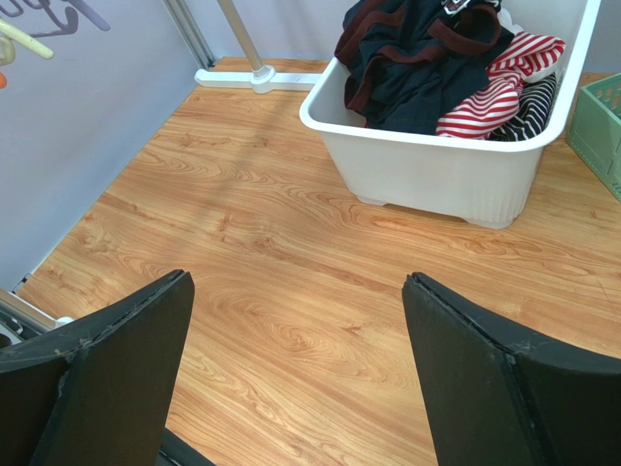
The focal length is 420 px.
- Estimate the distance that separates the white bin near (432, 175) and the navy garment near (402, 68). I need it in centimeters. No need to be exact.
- about 12 cm
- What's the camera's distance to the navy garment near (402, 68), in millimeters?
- about 465 mm
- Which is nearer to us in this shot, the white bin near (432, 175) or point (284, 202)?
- the white bin near (432, 175)
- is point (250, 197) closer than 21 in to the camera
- no
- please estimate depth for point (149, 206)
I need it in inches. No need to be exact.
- about 30 in
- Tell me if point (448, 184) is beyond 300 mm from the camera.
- yes
